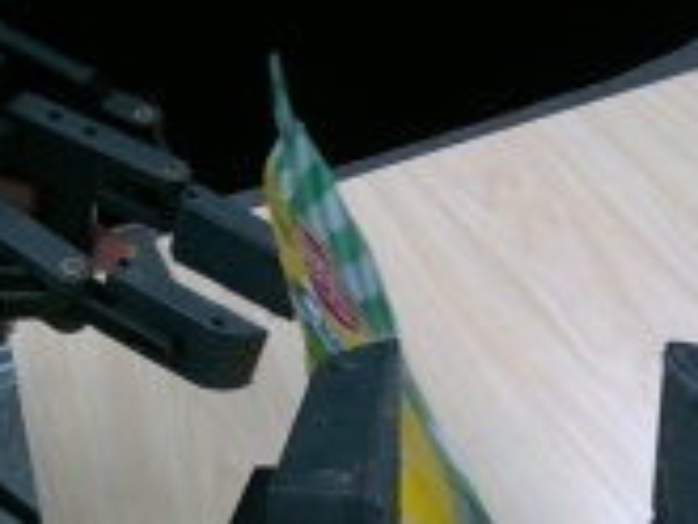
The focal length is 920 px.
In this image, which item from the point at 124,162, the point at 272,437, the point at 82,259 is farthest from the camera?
the point at 272,437

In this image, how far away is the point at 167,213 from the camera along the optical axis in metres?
0.258

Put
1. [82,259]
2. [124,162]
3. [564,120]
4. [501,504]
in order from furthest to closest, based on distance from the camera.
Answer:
1. [564,120]
2. [501,504]
3. [124,162]
4. [82,259]

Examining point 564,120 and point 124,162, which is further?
point 564,120

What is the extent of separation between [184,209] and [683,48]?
1.526 meters

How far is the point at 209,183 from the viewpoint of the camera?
135.7 cm

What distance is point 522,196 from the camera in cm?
46.8

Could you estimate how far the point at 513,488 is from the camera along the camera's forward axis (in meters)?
0.334

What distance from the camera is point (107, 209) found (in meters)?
0.268

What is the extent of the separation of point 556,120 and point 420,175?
0.088 meters

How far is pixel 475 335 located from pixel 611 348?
2.30 inches

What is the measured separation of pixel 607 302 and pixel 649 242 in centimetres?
4.6

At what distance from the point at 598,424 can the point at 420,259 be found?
0.418ft

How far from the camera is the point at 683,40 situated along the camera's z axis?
58.57 inches

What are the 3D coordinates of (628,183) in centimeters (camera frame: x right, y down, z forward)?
(14.3, -4.0, 46.4)

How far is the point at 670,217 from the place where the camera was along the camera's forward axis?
43.8 centimetres

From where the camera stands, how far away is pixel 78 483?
0.366 metres

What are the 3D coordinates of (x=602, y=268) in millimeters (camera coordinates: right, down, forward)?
(118, 3, 417)

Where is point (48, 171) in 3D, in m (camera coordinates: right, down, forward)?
(-0.080, -0.024, 0.262)

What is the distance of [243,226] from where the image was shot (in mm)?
249

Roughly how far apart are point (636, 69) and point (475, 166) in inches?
44.18

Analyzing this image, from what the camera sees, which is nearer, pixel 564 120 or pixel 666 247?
pixel 666 247
